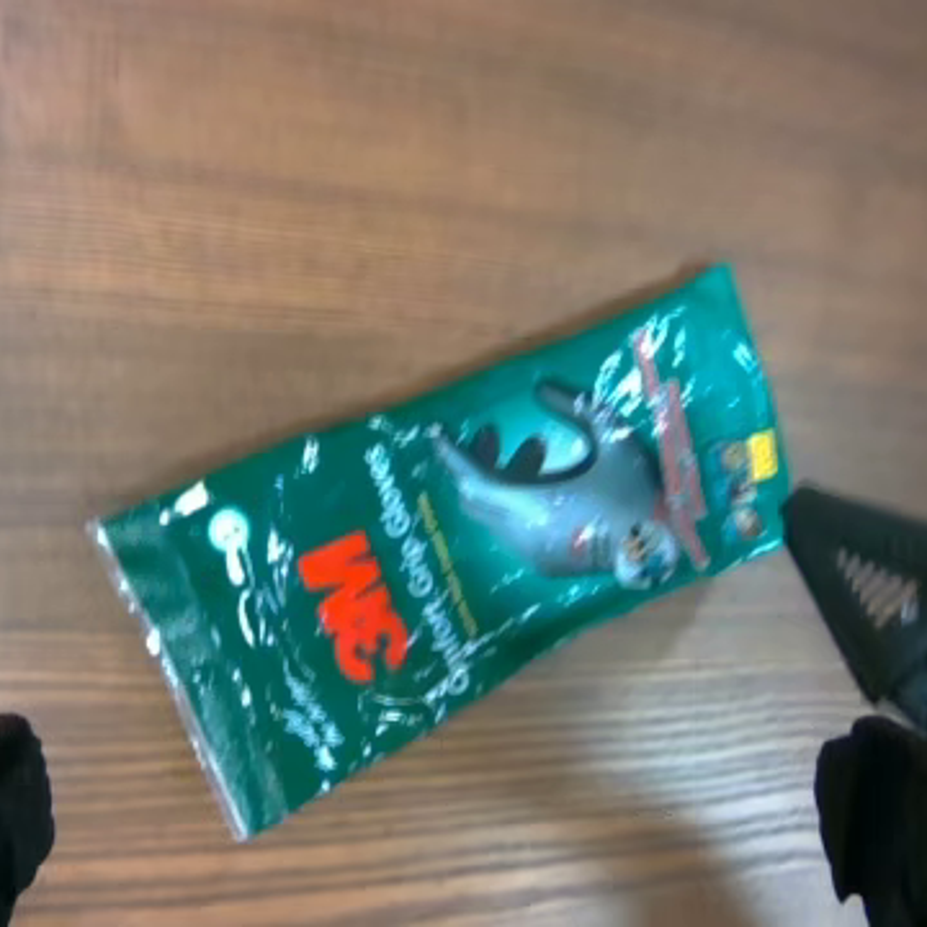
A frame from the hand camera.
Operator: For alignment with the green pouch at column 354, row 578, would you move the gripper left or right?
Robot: Left
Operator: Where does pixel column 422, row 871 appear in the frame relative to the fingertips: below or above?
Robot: Below
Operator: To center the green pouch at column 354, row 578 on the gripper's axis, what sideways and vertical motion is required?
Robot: 0.038 meters left / 0.116 meters down
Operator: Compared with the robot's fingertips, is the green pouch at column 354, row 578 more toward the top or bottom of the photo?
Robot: Top
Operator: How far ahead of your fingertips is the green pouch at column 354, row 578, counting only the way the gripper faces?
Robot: 0.210 meters
